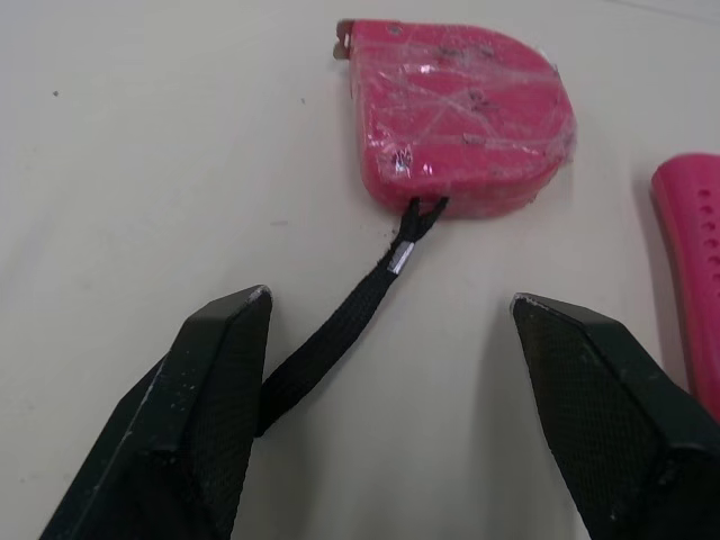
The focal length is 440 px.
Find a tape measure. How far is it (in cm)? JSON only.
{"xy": [461, 113], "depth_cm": 10.8}
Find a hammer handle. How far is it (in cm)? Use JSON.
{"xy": [689, 259], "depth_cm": 10.2}
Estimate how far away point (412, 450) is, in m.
0.089
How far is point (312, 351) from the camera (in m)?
0.097
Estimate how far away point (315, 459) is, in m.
0.088
